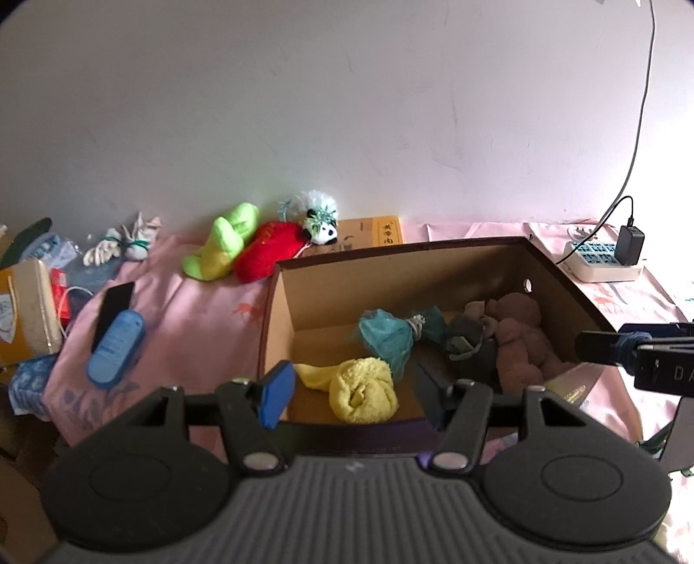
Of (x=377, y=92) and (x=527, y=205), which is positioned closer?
(x=377, y=92)

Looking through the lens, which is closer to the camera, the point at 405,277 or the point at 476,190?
the point at 405,277

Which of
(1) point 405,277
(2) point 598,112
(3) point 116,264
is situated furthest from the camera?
(3) point 116,264

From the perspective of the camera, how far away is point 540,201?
62.9 centimetres

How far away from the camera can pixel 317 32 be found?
0.445 metres

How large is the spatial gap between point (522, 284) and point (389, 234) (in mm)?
285

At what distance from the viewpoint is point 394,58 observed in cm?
47.7

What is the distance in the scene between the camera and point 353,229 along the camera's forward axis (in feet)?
2.088

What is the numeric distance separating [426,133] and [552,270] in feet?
1.224

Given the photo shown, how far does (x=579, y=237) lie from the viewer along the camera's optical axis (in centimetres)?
56.8

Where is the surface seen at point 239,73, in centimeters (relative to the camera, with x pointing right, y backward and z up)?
(-22.7, -48.6, 41.2)

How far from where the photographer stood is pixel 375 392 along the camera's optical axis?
302 millimetres

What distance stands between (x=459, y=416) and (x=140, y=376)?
1.473ft

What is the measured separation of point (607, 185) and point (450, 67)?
478 mm

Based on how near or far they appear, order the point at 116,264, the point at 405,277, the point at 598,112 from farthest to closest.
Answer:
the point at 116,264
the point at 598,112
the point at 405,277

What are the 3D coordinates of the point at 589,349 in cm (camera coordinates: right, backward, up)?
(18.9, -21.1, -5.0)

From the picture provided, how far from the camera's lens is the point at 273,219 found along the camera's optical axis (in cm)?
66.9

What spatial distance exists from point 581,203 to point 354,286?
62.0 centimetres

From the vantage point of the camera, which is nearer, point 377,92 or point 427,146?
point 377,92

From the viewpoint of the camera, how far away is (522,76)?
18.56 inches

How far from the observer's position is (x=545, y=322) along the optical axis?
35.9 centimetres

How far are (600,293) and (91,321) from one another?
3.043ft

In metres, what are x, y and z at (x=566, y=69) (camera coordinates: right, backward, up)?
(0.430, -0.442, 0.452)
